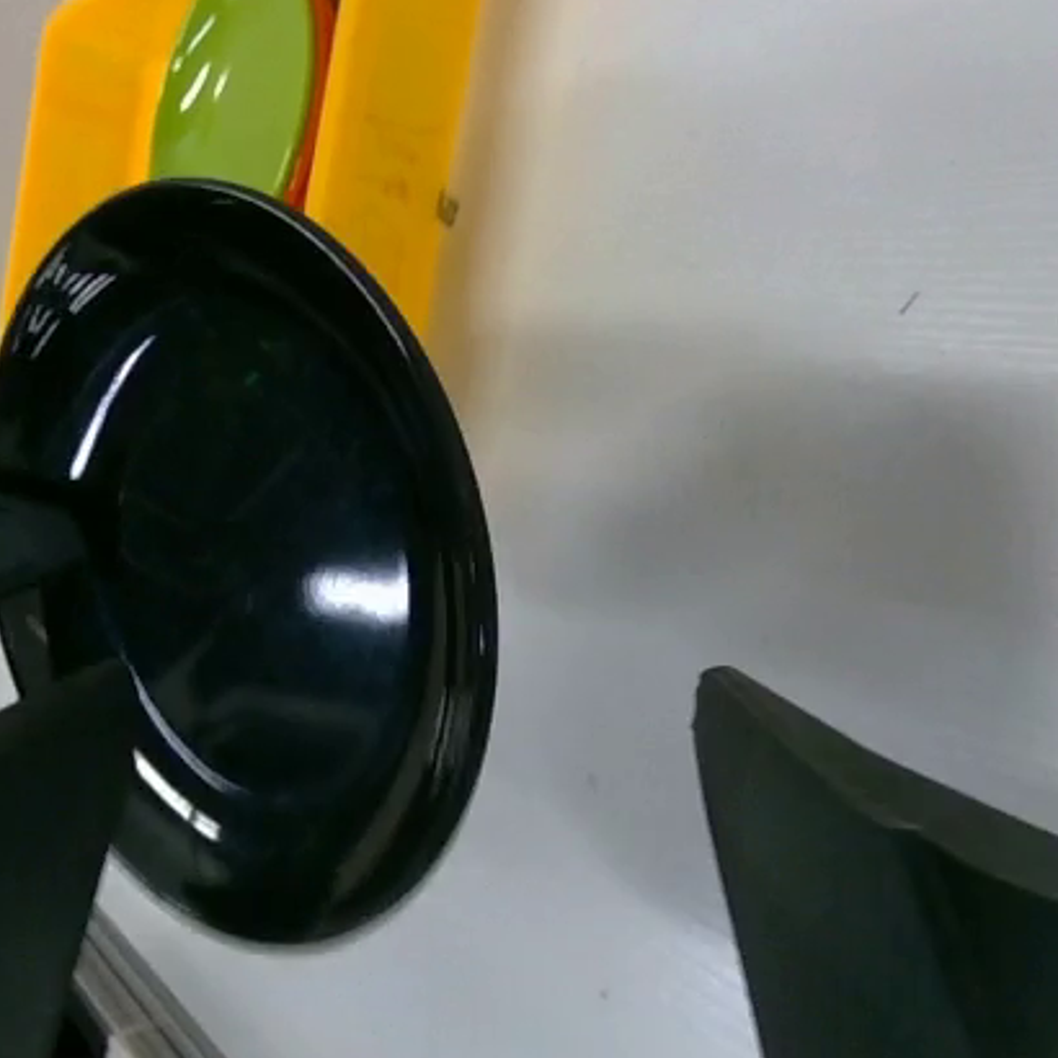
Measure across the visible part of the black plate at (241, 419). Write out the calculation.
Actual size ≈ 13.3 cm
Edge pixels: (220, 184), (267, 939)
Apparent size = sqrt((267 - 220)^2 + (939 - 184)^2) = 756 px
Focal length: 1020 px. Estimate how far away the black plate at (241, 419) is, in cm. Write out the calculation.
Depth = focal length * actual size / apparent size = 1020 * 13.3 / 756 = 17.9 cm
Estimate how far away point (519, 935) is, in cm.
32.7
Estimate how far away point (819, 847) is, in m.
0.098
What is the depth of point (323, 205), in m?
0.352
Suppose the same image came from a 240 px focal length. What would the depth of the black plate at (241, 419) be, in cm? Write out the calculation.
Depth = focal length * actual size / apparent size = 240 * 13.3 / 756 = 4.2 cm
